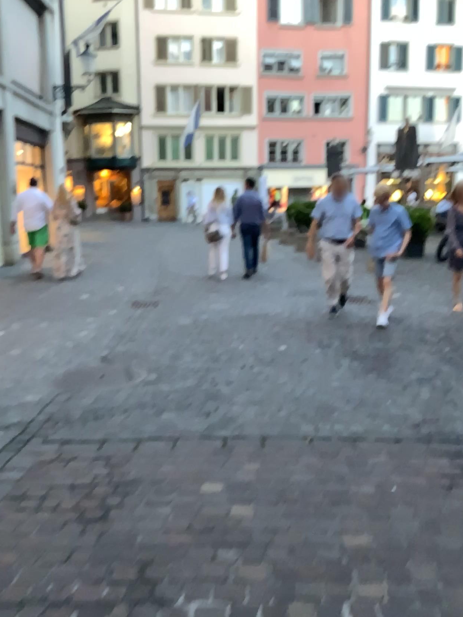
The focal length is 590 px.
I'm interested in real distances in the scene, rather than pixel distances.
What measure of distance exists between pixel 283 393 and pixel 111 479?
1475 millimetres

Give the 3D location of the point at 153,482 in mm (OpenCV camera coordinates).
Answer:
(-361, 805, 2770)

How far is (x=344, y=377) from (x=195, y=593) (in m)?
2.51

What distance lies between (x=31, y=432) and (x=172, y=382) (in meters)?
1.12

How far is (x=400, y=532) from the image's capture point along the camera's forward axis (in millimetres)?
2315

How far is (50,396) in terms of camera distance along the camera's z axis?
13.4ft

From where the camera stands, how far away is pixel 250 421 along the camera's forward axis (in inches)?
138

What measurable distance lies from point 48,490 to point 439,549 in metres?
1.69

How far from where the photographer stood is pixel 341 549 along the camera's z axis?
220 cm

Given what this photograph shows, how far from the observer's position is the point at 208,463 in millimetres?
2951

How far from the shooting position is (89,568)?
2148 millimetres

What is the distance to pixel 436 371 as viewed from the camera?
4369 millimetres

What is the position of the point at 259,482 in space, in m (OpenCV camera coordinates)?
(0.12, 0.79, 2.73)

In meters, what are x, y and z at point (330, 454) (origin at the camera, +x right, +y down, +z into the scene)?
(0.50, 0.74, 3.02)

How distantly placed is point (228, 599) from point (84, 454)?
1.41m

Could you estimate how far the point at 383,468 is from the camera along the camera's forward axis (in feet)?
9.39

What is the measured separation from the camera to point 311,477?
278cm
